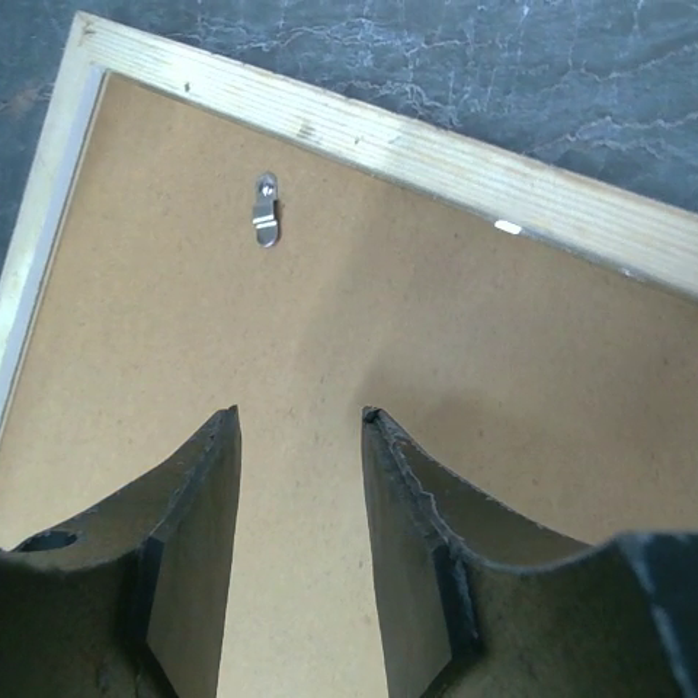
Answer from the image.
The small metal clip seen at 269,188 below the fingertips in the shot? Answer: No.
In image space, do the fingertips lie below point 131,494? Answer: No.
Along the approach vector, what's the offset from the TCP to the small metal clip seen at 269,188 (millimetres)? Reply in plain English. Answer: Roughly 81 mm.
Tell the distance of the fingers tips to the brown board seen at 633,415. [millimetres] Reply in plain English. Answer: 81 mm in a straight line.
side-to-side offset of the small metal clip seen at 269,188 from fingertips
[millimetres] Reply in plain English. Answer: 10 mm left, more or less.
